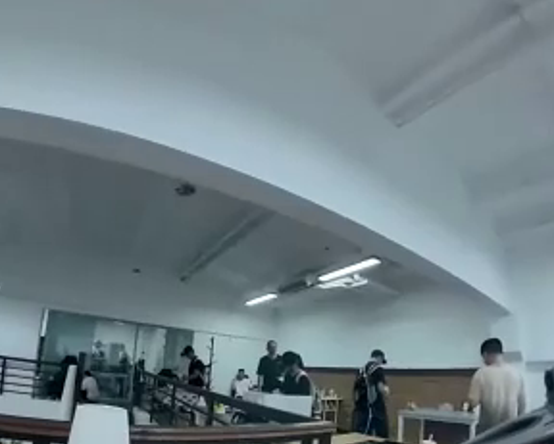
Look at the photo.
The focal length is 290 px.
the spot at <376, 237> depth estimate ... 1.95 meters
depth at the spot at <416, 177> ... 2.68 meters
line length the spot at <372, 321> to the spot at <364, 352> ... 0.62 meters
